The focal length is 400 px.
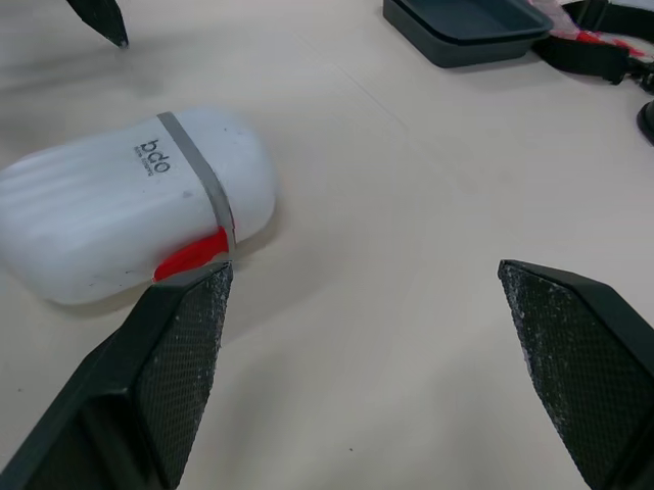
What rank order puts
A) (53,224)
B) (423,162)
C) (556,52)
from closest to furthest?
1. (53,224)
2. (423,162)
3. (556,52)

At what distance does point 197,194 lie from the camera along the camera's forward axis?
161mm

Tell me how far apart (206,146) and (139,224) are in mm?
46

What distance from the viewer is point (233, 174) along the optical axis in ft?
0.558

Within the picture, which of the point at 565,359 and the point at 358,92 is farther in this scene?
the point at 358,92

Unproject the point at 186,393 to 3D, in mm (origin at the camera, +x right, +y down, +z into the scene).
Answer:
(-25, 26, 71)

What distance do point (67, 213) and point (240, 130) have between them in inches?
3.15

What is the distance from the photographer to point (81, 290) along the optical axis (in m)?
0.152

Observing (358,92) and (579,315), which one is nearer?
(579,315)

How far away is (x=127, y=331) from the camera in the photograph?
0.064m

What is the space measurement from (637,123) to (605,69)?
0.229 feet

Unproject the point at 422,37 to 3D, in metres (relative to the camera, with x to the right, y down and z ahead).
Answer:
(0.083, -0.185, 0.351)

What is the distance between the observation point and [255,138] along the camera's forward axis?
0.188 metres

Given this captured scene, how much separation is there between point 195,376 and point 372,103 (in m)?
0.270

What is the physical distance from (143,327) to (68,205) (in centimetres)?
11.0

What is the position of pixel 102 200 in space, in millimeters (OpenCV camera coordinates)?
(-85, -17, 150)

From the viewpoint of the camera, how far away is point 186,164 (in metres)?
0.166

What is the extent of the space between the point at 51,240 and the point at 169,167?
50 millimetres

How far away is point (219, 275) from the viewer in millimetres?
92

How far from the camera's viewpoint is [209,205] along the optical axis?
0.164m

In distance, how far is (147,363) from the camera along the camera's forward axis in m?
0.058

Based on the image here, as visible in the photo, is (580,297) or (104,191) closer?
(580,297)

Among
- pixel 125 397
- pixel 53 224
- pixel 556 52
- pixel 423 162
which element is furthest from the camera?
pixel 556 52
